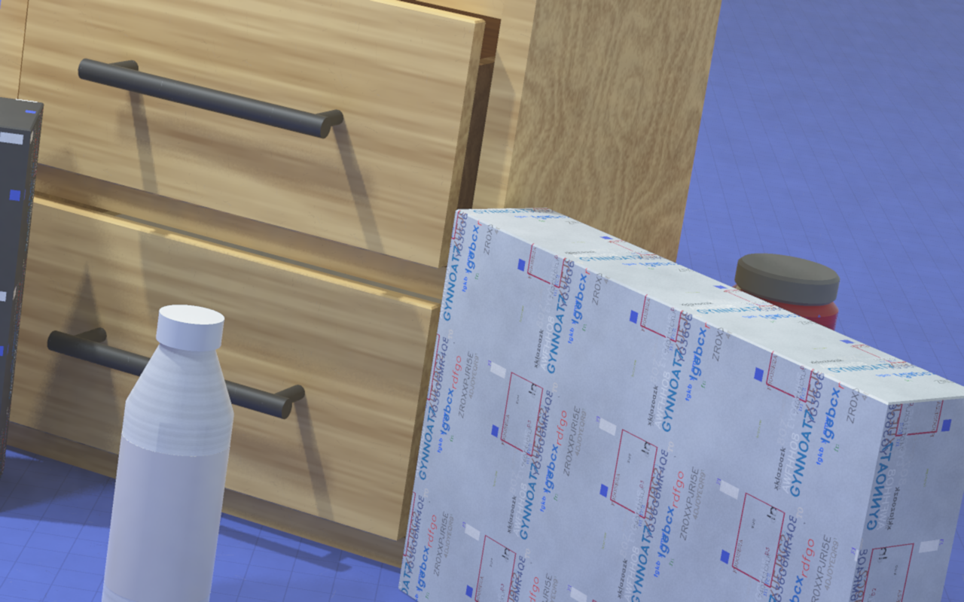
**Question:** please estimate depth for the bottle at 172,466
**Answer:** around 1.19 m

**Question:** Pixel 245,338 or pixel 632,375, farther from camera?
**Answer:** pixel 245,338

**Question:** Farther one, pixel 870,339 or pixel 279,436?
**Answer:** pixel 870,339

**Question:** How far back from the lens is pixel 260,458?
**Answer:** around 1.36 m

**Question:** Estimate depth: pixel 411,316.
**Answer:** around 1.30 m

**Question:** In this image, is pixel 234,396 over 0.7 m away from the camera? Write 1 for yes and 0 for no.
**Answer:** 1

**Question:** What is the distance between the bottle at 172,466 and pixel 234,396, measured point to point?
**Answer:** around 0.13 m

